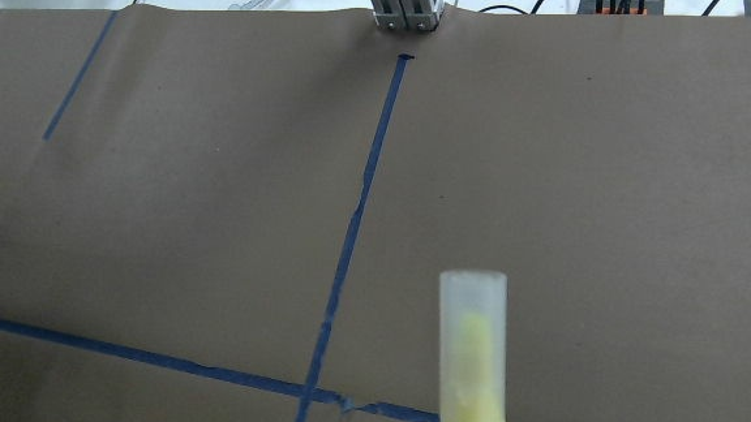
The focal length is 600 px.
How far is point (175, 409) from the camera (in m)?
0.500
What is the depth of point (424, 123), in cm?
57.3
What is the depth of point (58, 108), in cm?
69.7
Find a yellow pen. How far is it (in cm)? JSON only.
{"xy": [473, 295], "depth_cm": 13.9}
